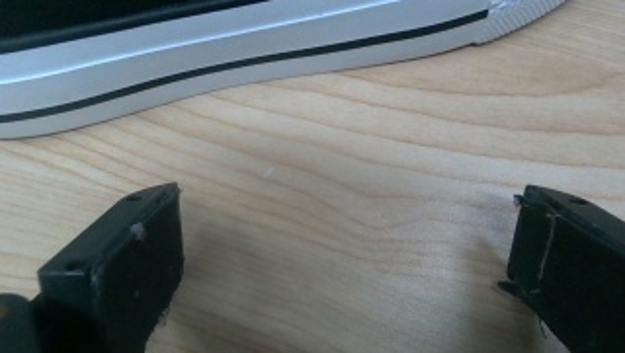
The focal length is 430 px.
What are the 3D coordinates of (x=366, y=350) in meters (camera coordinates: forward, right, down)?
(0.092, 0.012, 0.038)

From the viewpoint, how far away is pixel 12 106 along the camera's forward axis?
0.341 ft

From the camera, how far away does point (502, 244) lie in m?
0.10

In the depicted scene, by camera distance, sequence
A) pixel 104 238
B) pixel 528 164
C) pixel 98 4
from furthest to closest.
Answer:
pixel 528 164 > pixel 98 4 > pixel 104 238

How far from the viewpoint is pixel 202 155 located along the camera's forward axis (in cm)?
11.7

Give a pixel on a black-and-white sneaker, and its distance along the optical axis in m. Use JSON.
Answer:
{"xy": [184, 45], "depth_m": 0.107}

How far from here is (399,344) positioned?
0.09 metres

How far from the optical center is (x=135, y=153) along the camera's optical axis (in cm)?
11.7

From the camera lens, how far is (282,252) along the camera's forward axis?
0.10 m

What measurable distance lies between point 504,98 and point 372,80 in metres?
0.04

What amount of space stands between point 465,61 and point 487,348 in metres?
0.09

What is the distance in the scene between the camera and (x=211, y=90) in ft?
0.42

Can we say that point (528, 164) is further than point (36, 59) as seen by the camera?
Yes

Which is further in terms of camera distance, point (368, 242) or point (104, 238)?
point (368, 242)

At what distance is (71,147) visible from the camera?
118 millimetres

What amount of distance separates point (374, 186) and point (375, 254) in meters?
0.02

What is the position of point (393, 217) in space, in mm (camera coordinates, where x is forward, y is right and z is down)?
(108, 21, 11)

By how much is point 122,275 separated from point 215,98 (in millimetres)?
73
